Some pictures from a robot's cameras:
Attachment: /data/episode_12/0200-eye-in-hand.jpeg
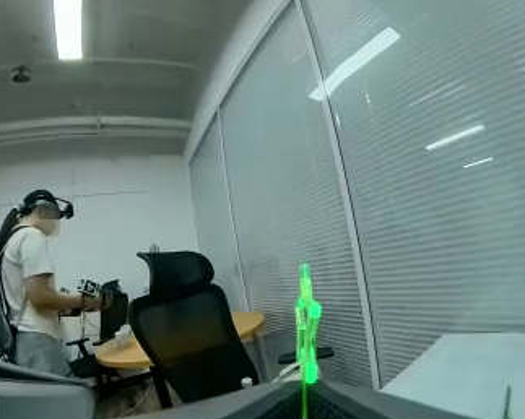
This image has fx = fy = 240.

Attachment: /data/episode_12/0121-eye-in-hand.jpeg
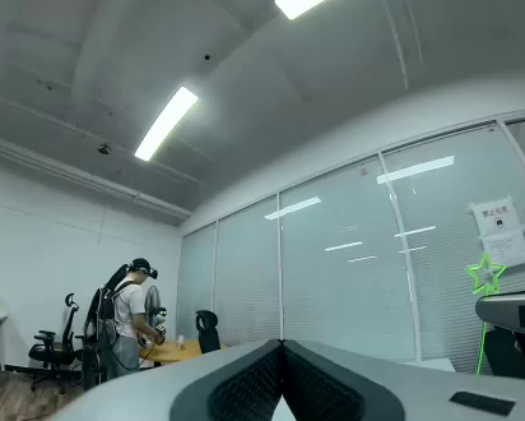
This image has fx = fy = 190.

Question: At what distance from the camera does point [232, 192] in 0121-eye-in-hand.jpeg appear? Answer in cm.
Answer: 289.7

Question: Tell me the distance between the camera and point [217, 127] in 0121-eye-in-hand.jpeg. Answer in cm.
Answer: 300.4

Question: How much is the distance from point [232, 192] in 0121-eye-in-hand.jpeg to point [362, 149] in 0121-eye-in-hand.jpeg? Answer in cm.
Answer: 185.4

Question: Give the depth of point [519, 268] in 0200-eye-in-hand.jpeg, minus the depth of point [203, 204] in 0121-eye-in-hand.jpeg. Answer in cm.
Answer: -301.1

